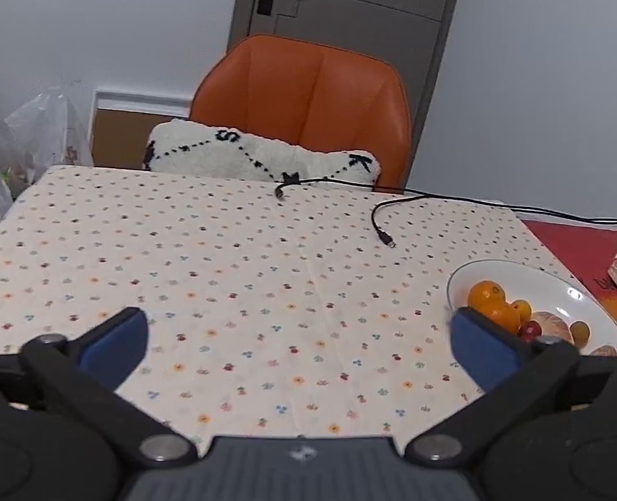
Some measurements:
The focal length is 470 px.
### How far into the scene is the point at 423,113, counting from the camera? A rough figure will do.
195 cm.

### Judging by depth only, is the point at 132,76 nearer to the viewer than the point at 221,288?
No.

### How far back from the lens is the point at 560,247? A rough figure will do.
67 cm.

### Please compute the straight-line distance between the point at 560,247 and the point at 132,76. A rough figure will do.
158 cm.

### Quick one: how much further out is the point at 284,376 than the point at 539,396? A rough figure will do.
27 cm.

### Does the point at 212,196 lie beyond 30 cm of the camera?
Yes.

